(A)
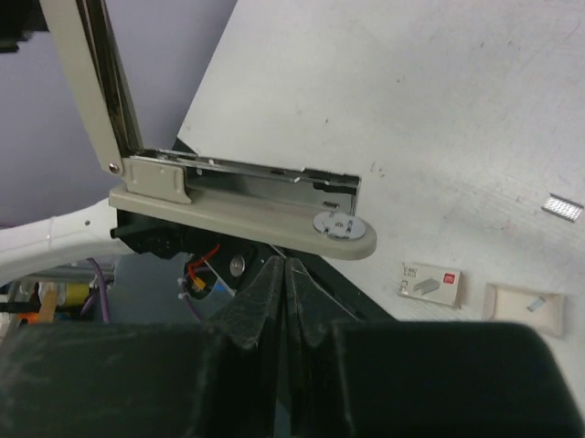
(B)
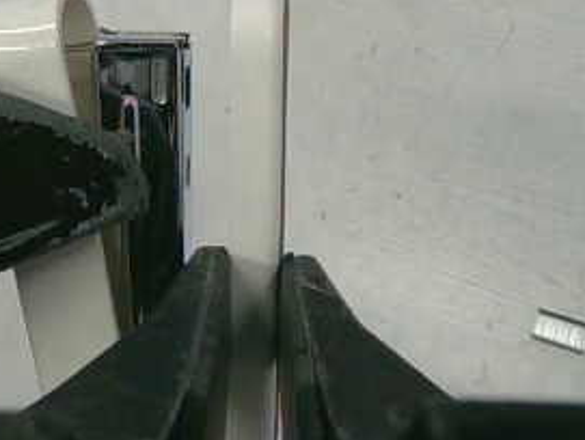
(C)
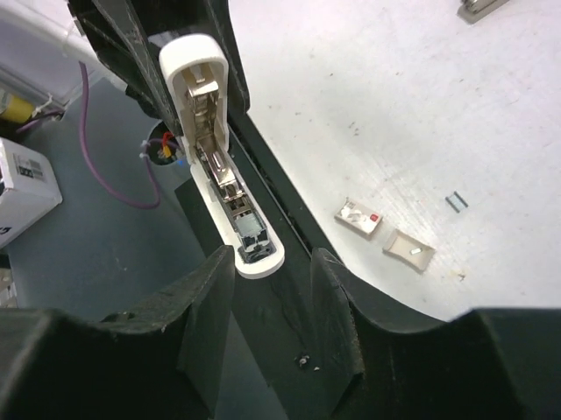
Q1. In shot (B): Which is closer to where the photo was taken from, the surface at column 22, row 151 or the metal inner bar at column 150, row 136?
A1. It's the surface at column 22, row 151.

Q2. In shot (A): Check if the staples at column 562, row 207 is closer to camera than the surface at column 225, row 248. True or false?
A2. true

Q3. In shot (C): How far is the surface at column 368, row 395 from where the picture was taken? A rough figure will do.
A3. Close to 3 in.

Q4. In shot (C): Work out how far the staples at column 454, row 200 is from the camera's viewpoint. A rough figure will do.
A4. Maybe 17 in.

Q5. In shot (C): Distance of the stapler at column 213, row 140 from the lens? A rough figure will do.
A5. Somewhere near 8 in.

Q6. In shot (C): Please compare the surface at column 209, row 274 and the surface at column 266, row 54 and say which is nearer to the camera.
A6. The surface at column 209, row 274, it seems.

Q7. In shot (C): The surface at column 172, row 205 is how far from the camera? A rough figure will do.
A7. 22 in.

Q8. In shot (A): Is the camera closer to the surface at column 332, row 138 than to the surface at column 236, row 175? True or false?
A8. false

